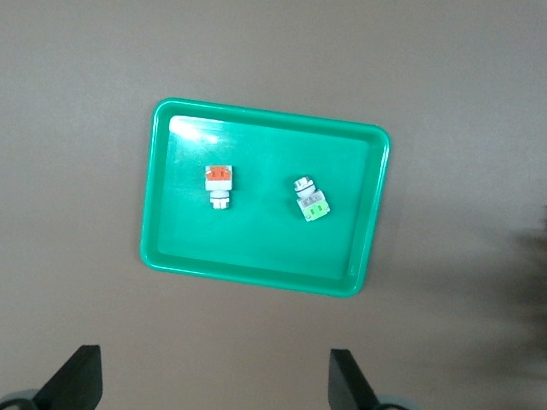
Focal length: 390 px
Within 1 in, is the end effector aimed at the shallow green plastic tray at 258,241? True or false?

False.

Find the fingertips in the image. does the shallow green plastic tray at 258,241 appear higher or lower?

Higher.

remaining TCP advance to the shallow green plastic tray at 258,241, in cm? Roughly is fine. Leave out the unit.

43

